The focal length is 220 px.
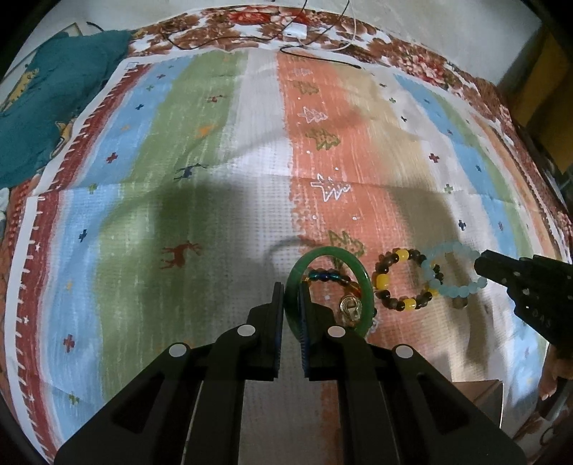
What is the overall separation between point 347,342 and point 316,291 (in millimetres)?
103

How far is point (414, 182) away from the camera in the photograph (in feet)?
0.808

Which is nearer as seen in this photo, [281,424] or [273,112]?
[281,424]

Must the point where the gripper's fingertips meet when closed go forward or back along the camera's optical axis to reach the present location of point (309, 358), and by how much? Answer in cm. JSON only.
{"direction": "back", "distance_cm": 6.2}

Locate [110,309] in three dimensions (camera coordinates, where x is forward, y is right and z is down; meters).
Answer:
(0.133, -0.154, 0.063)

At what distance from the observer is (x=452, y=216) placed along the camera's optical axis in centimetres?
23.4

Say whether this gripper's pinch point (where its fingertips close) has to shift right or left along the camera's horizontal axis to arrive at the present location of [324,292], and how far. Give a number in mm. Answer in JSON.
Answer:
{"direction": "right", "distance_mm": 28}

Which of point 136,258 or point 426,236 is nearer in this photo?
point 136,258

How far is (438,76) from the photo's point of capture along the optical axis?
507 millimetres

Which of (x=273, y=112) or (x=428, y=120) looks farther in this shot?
(x=428, y=120)

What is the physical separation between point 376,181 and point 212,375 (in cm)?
24.1

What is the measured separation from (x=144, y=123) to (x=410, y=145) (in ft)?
1.278

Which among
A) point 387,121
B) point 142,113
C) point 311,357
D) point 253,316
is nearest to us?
point 311,357

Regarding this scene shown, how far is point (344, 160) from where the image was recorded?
0.784 ft

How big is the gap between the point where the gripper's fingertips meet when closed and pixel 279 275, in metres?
0.045

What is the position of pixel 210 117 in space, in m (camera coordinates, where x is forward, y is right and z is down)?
(0.242, -0.104, -0.153)

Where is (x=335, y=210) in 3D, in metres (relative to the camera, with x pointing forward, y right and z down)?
(0.208, 0.043, -0.024)

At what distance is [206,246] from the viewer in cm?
17.5

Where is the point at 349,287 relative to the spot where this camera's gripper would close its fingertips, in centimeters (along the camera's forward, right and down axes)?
(4.7, 5.0, 0.9)

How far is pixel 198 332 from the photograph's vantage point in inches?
5.64

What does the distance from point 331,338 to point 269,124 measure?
253 millimetres

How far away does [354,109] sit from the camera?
299 millimetres

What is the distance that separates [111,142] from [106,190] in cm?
9.7

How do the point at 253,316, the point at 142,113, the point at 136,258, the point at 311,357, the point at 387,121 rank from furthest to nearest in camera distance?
the point at 387,121 > the point at 142,113 > the point at 136,258 > the point at 253,316 > the point at 311,357

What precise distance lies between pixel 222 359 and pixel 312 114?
30.1cm

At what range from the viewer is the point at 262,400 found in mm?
127

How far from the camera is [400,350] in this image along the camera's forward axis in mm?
63
